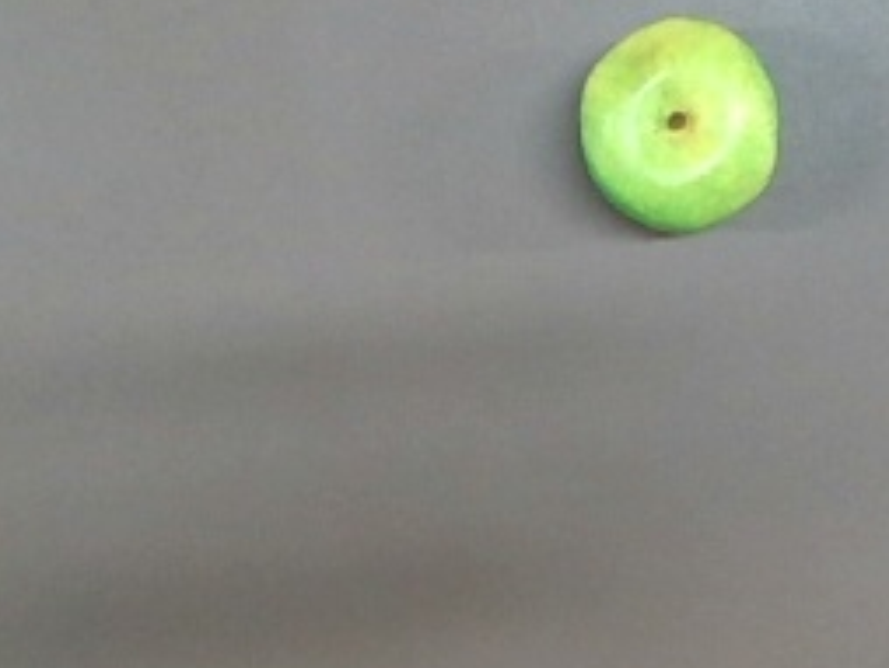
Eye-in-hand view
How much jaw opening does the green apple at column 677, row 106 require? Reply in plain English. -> The estimated width of the green apple at column 677, row 106 is 7.3 cm.
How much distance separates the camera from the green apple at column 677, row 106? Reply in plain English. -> Relative to the camera, the green apple at column 677, row 106 sits at a depth of 49.9 cm.
